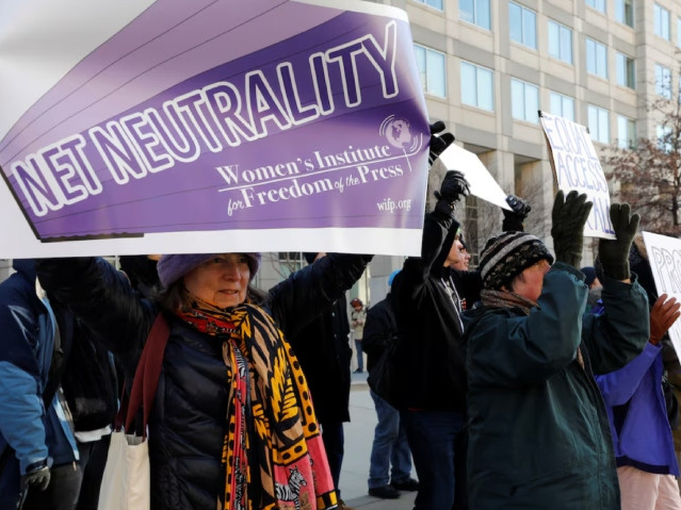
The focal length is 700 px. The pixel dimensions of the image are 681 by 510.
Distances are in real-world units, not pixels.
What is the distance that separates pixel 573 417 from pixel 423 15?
21.9 meters

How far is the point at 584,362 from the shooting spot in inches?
106

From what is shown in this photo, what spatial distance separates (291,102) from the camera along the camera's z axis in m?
1.86

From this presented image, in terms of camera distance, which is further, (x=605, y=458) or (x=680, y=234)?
(x=680, y=234)

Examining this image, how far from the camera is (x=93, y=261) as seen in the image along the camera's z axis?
1.95 meters

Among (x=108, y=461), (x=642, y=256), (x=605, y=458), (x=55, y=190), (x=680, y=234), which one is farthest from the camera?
(x=680, y=234)

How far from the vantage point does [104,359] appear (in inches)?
140

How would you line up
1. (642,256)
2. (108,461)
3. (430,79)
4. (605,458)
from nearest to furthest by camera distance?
(108,461)
(605,458)
(642,256)
(430,79)

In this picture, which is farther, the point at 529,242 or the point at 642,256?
the point at 642,256

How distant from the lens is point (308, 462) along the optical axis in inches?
88.5

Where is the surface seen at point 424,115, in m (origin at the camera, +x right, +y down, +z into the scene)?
(0.25, -0.42, 2.07)

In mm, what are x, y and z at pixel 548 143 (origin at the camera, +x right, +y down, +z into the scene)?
(922, -497, 3095)

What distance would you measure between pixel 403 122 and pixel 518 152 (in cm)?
2521

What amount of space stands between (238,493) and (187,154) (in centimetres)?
105

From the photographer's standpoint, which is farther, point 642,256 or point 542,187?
point 542,187

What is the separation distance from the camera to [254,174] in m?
1.78

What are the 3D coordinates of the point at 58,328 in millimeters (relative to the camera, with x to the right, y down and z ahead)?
(-1338, 348, 3301)

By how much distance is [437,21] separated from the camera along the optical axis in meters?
23.2

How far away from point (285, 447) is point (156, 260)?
2.04 metres

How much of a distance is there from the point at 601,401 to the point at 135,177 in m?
1.94

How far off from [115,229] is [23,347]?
1.75 metres

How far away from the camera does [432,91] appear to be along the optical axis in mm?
22913

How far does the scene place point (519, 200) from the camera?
4267 millimetres
